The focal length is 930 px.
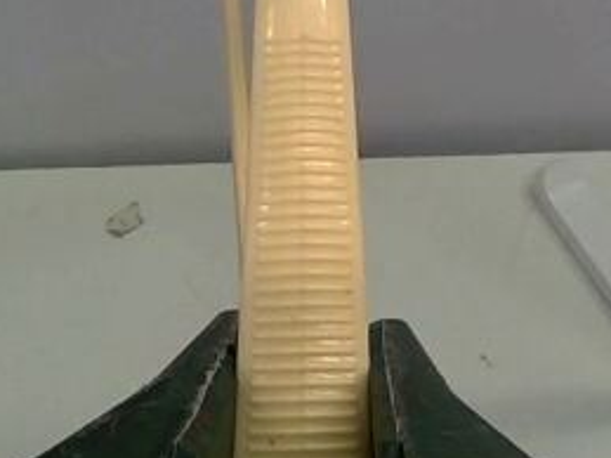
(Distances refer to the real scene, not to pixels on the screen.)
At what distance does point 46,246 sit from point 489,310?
12.05 inches

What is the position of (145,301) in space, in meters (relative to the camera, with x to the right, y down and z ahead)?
(-0.105, 0.048, 0.618)

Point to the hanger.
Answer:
[298,131]

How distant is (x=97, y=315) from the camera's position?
613 mm

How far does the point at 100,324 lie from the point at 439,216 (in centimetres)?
24.1

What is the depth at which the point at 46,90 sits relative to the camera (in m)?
0.643

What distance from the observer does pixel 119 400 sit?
57.7 cm

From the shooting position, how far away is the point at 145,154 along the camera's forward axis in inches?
27.35

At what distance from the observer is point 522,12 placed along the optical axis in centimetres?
59.6

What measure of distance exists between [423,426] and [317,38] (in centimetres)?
5.7

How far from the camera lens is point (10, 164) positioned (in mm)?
701

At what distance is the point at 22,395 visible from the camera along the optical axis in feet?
1.907

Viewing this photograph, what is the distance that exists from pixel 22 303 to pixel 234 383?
0.527m

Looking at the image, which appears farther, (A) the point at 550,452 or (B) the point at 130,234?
(B) the point at 130,234

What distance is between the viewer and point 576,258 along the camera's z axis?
615 mm

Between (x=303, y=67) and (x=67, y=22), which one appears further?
(x=67, y=22)

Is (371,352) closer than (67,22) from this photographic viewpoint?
Yes

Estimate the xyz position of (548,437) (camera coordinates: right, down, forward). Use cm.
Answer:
(14.5, 12.4, 54.4)
